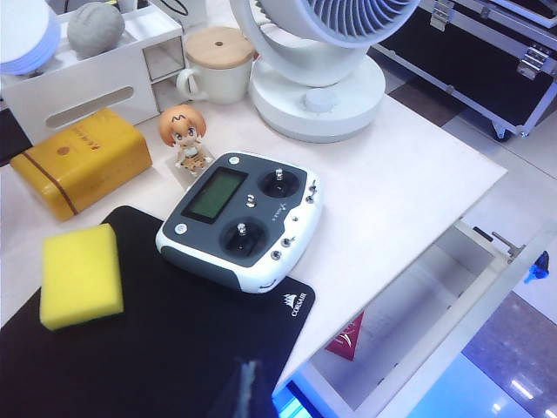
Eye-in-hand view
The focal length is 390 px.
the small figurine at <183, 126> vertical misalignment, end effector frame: 6.2 cm down
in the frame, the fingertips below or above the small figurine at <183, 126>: below
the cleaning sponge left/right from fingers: 19.7 cm left
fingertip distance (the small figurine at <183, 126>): 41.4 cm
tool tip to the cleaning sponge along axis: 24.3 cm
